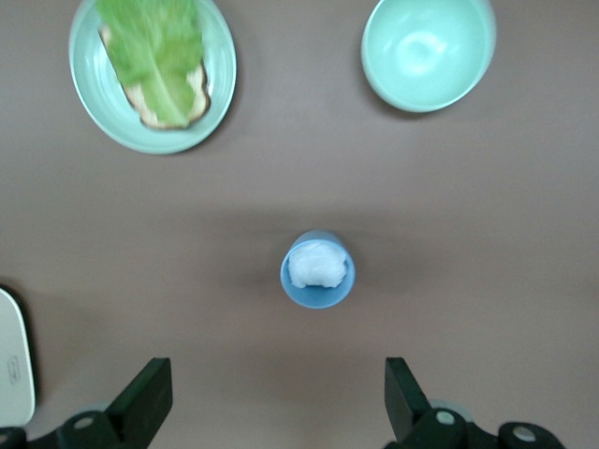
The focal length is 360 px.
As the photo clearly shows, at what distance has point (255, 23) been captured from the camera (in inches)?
17.02

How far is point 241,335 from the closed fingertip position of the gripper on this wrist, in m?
0.379

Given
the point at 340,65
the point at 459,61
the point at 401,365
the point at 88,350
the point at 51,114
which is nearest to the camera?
the point at 401,365

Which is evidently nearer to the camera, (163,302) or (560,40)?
(560,40)

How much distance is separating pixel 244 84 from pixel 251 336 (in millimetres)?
342

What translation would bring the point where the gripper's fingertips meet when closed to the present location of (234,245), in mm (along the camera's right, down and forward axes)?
(-82, -39, 330)

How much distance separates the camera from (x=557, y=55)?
16.75 inches

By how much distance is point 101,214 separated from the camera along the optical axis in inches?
19.41

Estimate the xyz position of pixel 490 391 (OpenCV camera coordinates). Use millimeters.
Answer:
(276, 238, 526)

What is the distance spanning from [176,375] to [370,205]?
1.250 ft

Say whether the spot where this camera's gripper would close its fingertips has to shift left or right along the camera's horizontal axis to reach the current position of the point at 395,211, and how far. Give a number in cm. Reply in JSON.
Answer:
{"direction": "right", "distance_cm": 13.2}

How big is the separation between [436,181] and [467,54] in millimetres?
147

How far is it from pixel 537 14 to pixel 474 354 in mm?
439

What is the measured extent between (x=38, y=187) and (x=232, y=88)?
0.989ft

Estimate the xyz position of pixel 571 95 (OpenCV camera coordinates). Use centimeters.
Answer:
(32.5, -16.0, 43.4)

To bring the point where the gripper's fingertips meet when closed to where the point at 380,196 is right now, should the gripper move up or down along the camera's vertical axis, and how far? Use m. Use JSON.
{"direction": "up", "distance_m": 0.103}

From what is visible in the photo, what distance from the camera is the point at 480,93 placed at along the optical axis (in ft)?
1.437

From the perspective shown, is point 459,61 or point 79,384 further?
point 79,384

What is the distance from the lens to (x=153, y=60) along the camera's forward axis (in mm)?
416

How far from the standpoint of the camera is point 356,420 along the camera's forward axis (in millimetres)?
546

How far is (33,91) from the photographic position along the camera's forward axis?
18.14 inches

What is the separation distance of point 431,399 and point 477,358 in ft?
0.298

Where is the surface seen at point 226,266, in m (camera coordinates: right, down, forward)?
(-0.104, 0.052, 0.501)

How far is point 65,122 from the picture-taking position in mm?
468

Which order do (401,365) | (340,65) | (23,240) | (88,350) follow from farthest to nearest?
(88,350)
(23,240)
(340,65)
(401,365)

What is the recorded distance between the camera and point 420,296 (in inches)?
19.64

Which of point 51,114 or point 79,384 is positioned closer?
point 51,114
